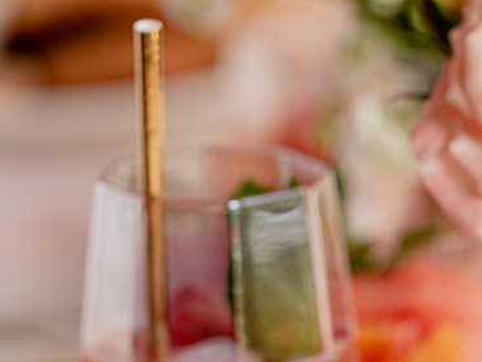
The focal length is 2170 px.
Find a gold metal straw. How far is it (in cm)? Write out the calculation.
Location: (153, 172)
Opposite edges: (147, 21), (158, 361)
Size in pixels = √((158 - 147)² + (361 - 21)²) = 340 px
Real size ≈ 9.4 cm
Depth = focal length · real size / size in pixels = 2170 · 9.4 / 340 = 60.0 cm
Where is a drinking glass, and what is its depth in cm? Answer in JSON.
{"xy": [219, 358], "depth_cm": 60.5}
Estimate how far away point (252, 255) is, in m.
0.596
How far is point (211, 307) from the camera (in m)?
0.605
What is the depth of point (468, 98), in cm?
56.4
